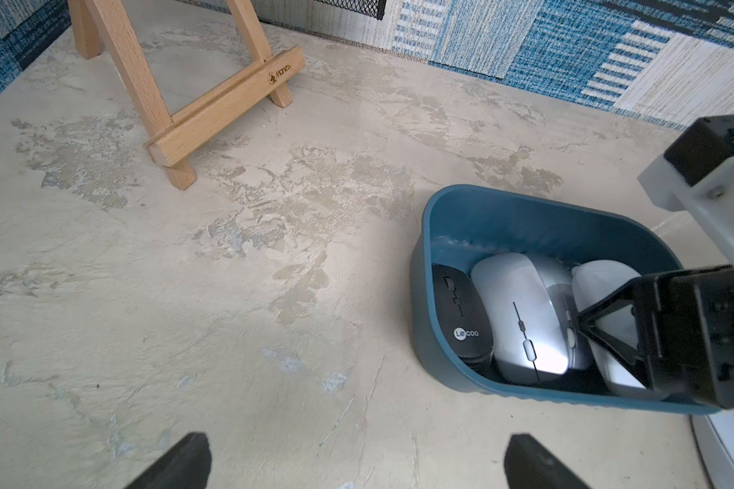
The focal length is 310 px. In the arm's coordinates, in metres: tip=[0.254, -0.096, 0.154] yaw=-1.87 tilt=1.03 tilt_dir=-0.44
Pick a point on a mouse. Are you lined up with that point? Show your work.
Mouse: at (530, 342)
Where the gripper would land if it went straight down: (317, 463)
Gap right in the image ≈ 0.157 m
Gap up in the image ≈ 0.076 m
Image right, in the arm's axes = (cos(yaw), sin(yaw)) = (cos(-1.87), sin(-1.87)) = (-0.295, -0.956)
Image up, in the arm's axes = (-sin(yaw), cos(yaw)) = (0.956, -0.295)
Move = gap right × image right + gap up × image up = 0.157 × (-0.295, -0.956) + 0.076 × (0.956, -0.295) = (0.026, -0.173) m
New position = tip + move = (0.254, -0.096) + (0.026, -0.173) = (0.280, -0.269) m
Length of the move = √(0.026² + (-0.173)²) = 0.175 m
Lined up (within 0.02 m)? 0.175 ≥ 0.02, so no
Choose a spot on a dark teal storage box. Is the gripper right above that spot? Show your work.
Dark teal storage box: at (477, 222)
Where the gripper would land if it went straight down: (317, 463)
Gap right in the image ≈ 0.134 m
Gap up in the image ≈ 0.185 m
Image right, in the arm's axes = (cos(yaw), sin(yaw)) = (cos(-1.87), sin(-1.87)) = (-0.295, -0.956)
Image up, in the arm's axes = (-sin(yaw), cos(yaw)) = (0.956, -0.295)
Move = gap right × image right + gap up × image up = 0.134 × (-0.295, -0.956) + 0.185 × (0.956, -0.295) = (0.137, -0.183) m
New position = tip + move = (0.254, -0.096) + (0.137, -0.183) = (0.391, -0.279) m
Length of the move = √(0.137² + (-0.183)²) = 0.229 m
Lined up (within 0.02 m)? 0.229 ≥ 0.02, so no
